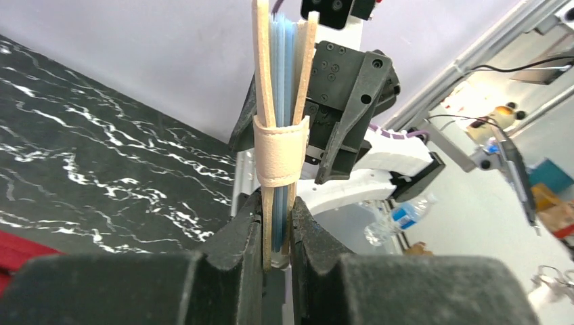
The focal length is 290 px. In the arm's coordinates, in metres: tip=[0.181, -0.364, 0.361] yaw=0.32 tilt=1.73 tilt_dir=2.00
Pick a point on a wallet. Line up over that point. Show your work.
Wallet: pixel (277, 135)
Where the gripper would land: below the picture
Offset right in the picture ≈ -0.029 m
Offset up in the picture ≈ -0.019 m, ignoring height (the point only appears above the landing spot because of the viewpoint)
Picture right, in the arm's axes = (cos(yaw), sin(yaw)) = (cos(0.32), sin(0.32)) = (0.949, 0.315)
Picture up, in the arm's axes = (-sin(yaw), cos(yaw)) = (-0.315, 0.949)
Move = offset right × picture right + offset up × picture up = -0.029 × (0.949, 0.315) + (-0.019) × (-0.315, 0.949) = (-0.022, -0.027) m
New position = tip + move = (0.181, -0.364) + (-0.022, -0.027) = (0.159, -0.391) m
Distance to move = √((-0.022)² + (-0.027)²) = 0.035 m
Already lined up (within 0.02 m)? 0.035 ≥ 0.02, so no
